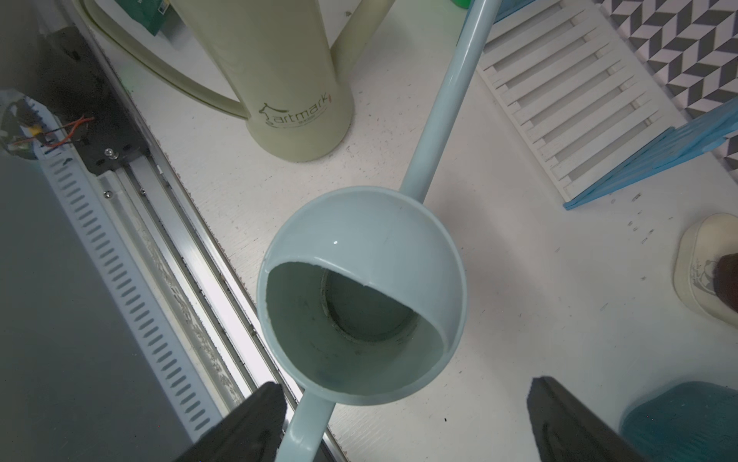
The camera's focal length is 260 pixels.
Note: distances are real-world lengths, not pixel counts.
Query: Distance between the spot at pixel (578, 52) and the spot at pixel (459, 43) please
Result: Roughly 40.0 centimetres in a straight line.
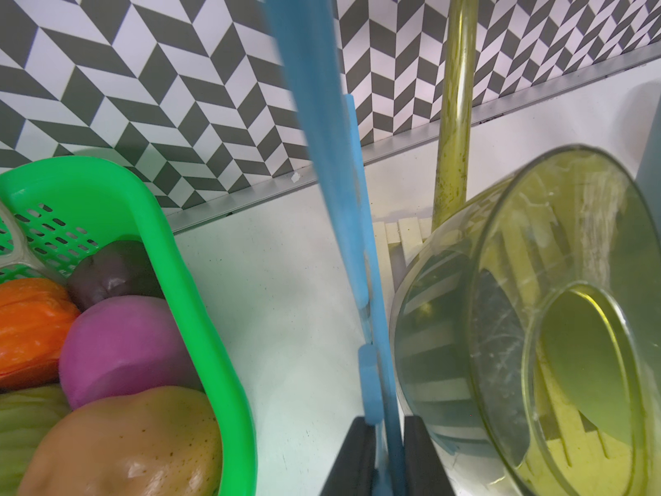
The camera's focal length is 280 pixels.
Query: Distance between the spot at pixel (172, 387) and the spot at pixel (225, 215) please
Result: Roughly 17.7 centimetres in a straight line.
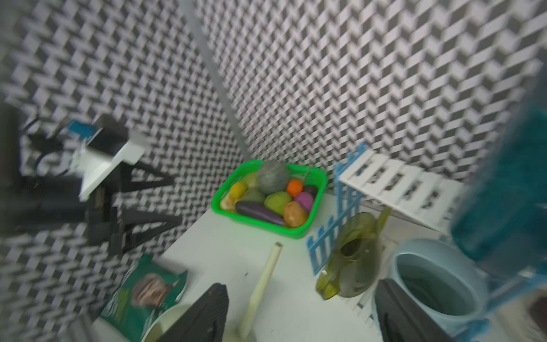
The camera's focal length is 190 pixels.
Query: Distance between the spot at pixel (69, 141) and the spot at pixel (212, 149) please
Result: Roughly 39.2 centimetres in a straight line.
